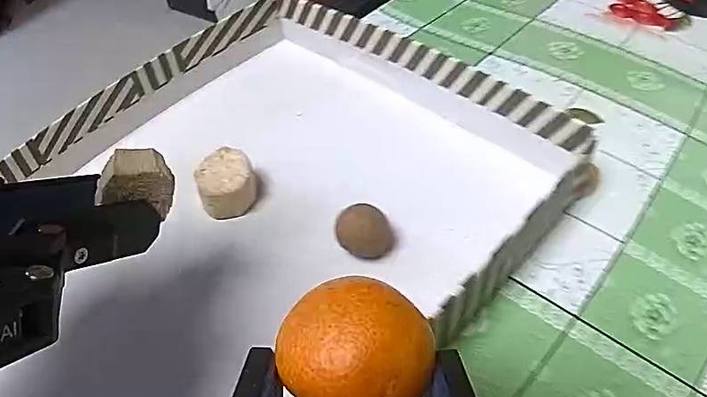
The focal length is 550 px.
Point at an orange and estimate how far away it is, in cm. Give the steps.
Position in the image: (354, 352)
Edges: (292, 307), (423, 396)
Size in the image = sqrt((423 - 292)^2 + (396 - 307)^2) = 158 px
True size: about 3.2 cm
Depth = focal length * true size / size in the image = 550 * 3.2 / 158 = 11.1 cm
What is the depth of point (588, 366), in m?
0.190
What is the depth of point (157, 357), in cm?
21.3
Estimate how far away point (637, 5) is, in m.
0.364
